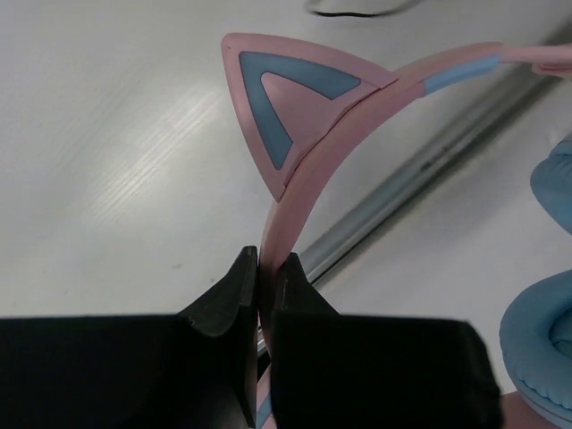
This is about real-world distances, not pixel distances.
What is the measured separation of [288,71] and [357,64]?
21 millimetres

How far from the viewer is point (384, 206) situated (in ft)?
1.23

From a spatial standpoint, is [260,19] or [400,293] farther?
[400,293]

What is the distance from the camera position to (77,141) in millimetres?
318

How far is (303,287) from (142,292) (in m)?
0.32

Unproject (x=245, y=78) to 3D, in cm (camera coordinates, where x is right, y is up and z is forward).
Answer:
(-1.3, 4.4, 10.9)

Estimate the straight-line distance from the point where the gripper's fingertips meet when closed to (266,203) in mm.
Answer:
211

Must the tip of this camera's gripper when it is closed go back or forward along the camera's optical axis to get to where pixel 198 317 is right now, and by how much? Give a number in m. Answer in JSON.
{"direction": "back", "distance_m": 0.074}

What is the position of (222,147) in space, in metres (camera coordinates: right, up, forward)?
(-0.061, 0.067, 0.335)

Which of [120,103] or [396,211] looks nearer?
[120,103]

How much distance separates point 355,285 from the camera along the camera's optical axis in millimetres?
396

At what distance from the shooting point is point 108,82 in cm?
30.5

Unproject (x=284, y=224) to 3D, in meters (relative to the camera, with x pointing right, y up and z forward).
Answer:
(0.000, -0.002, 0.121)

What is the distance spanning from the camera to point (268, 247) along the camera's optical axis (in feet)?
0.41

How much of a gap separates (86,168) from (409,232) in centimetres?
33.3

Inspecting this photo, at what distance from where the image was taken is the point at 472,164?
36.5 centimetres

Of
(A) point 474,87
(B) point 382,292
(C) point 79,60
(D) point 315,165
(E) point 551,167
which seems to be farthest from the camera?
(B) point 382,292

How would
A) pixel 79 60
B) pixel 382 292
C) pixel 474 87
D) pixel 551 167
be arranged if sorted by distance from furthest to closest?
pixel 382 292 → pixel 474 87 → pixel 79 60 → pixel 551 167

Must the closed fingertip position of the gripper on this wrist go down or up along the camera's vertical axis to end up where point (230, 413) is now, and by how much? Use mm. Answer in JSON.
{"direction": "down", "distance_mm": 25}

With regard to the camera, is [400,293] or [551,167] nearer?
[551,167]

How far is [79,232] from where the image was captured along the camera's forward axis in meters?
0.35

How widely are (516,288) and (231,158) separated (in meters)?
0.37

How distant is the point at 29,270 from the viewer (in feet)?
1.16

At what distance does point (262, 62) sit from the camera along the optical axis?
108 mm

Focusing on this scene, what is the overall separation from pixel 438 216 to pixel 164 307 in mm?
314

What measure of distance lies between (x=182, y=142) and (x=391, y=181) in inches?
8.38

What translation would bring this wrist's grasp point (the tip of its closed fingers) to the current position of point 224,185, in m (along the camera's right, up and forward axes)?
(-0.054, 0.048, 0.197)
